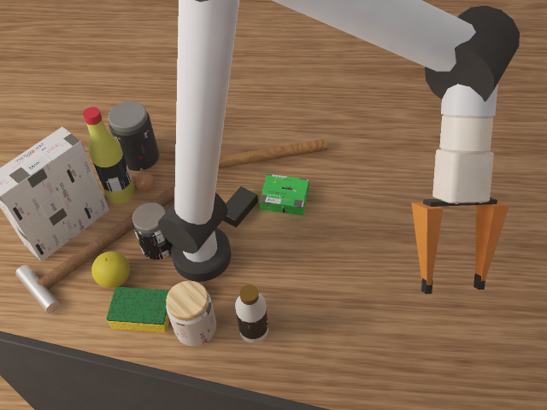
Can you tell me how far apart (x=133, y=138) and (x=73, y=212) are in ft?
0.618

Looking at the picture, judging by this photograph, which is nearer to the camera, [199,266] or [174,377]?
[174,377]

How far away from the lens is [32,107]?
1.453m

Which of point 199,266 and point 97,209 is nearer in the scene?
point 199,266

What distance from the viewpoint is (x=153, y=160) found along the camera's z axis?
131.1 centimetres

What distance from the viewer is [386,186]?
1.269m

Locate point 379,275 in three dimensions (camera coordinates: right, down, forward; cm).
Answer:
(19.7, 13.1, 114.1)

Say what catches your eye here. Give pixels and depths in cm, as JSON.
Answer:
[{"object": "jar", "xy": [134, 135], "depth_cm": 122.9}, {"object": "block", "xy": [240, 206], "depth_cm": 121.9}]

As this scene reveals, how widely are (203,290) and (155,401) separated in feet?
1.483

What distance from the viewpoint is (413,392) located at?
1005mm

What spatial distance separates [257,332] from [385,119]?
1.995ft

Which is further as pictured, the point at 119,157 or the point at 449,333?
the point at 119,157

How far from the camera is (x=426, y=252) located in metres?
0.772

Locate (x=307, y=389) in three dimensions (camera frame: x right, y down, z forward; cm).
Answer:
(5.6, 30.6, 101.4)

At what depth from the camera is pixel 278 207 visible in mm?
1227

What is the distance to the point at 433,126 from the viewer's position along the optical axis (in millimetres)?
1369

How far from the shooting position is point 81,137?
1.387 metres

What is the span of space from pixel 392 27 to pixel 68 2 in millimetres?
1308
